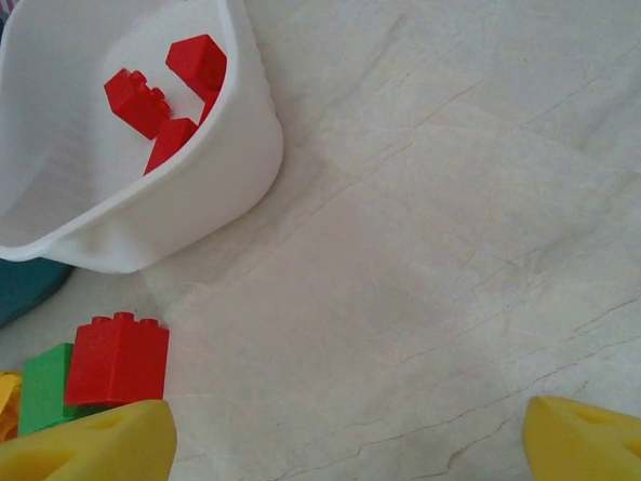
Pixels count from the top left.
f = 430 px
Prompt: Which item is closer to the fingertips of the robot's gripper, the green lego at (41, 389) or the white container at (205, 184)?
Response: the white container

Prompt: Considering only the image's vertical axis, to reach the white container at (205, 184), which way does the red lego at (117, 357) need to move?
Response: up

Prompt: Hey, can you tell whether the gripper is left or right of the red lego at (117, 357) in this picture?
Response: right

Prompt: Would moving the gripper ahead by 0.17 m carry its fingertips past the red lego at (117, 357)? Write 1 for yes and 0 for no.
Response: 1

